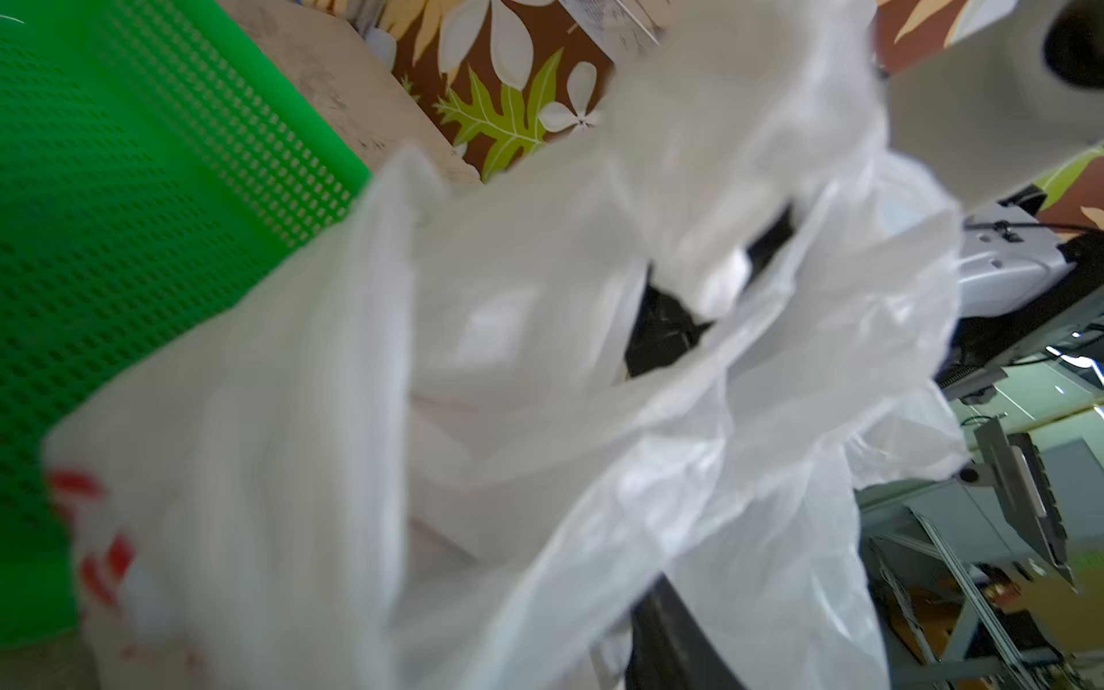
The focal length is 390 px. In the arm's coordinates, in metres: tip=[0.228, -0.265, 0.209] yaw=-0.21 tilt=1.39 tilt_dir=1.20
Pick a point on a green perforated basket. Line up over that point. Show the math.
Green perforated basket: at (174, 168)
Going straight down, the gripper lands at: (288, 685)
Gap right in the picture: about -0.208 m
Gap up in the picture: about 0.253 m
Picture right, in the arm's axes = (cos(yaw), sin(yaw)) = (cos(-0.21), sin(-0.21)) = (0.978, -0.208)
Picture up, in the arm's axes = (-sin(yaw), cos(yaw)) = (0.208, 0.978)
Move = gap right * picture right + gap up * picture up = -0.208 * (0.978, -0.208) + 0.253 * (0.208, 0.978) = (-0.151, 0.291) m
New position = tip + move = (0.228, -0.265) + (-0.151, 0.291) = (0.077, 0.026) m
Length of the move = sqrt((-0.151)^2 + 0.291^2) = 0.328 m
Lined up already (within 0.02 m)? 0.328 >= 0.02, so no
